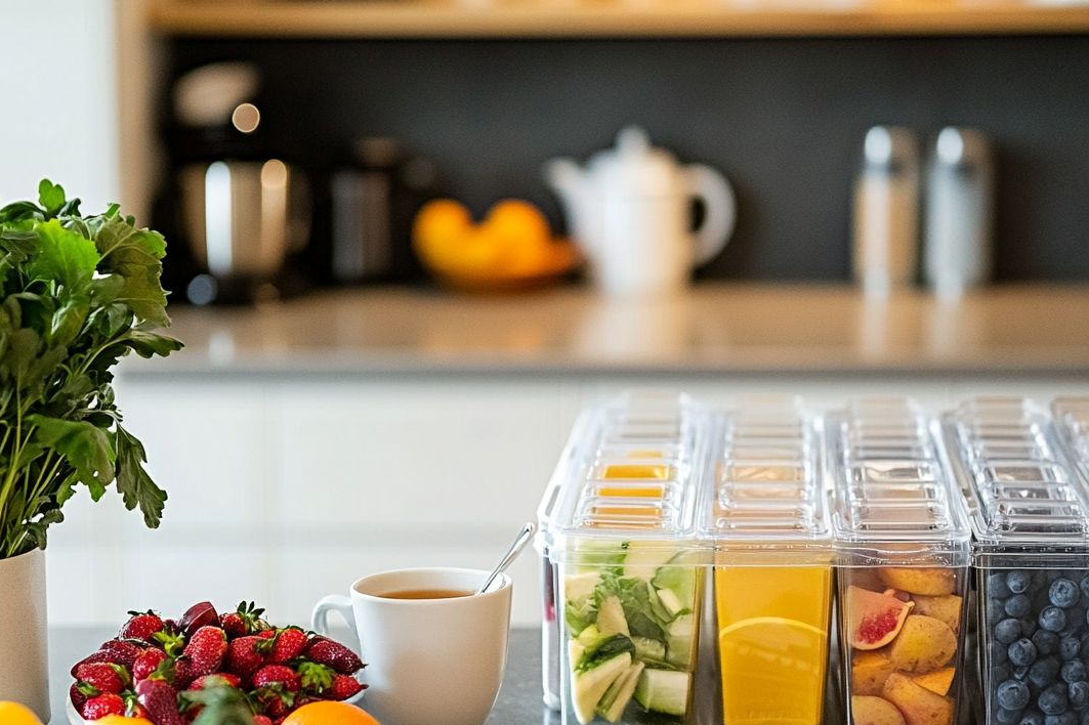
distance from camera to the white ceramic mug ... 4.5 feet
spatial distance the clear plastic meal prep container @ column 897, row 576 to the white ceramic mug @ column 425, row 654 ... 0.8 feet
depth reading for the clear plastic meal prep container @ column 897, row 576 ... 4.5 feet
